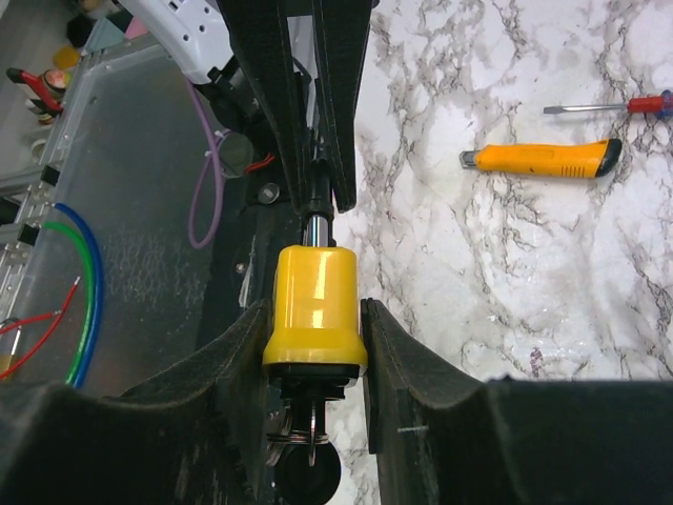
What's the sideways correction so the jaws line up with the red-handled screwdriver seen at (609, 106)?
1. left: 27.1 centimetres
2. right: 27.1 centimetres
2.
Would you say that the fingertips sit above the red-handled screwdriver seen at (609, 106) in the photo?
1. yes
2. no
2.
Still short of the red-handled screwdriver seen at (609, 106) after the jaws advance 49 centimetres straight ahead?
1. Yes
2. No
2.
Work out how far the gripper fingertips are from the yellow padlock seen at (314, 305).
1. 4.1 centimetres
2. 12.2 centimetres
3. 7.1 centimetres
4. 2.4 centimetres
1.
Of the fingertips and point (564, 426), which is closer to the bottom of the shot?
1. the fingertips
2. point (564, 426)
2.
